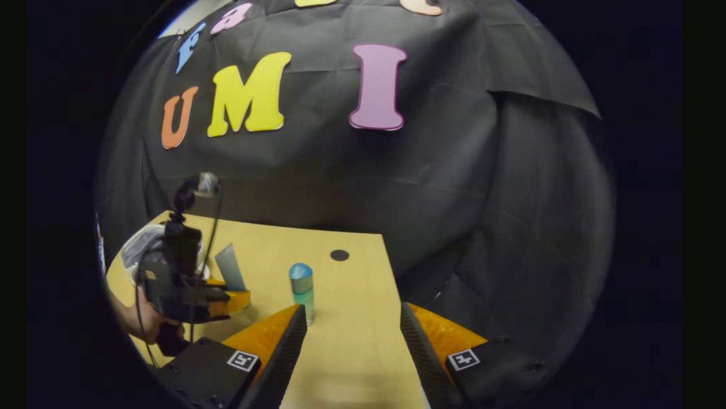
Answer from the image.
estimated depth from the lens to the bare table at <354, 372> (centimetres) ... 28
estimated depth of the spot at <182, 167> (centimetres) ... 70
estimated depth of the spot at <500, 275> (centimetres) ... 73
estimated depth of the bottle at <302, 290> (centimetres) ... 33
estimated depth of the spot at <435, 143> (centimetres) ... 73
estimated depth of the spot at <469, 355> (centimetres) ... 6
